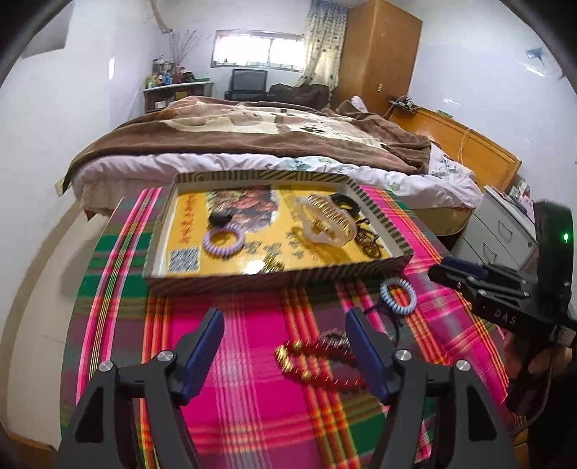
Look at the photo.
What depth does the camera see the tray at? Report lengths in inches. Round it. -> 14
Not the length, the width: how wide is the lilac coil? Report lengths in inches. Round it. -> 2
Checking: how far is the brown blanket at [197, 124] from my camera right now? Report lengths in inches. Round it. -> 31
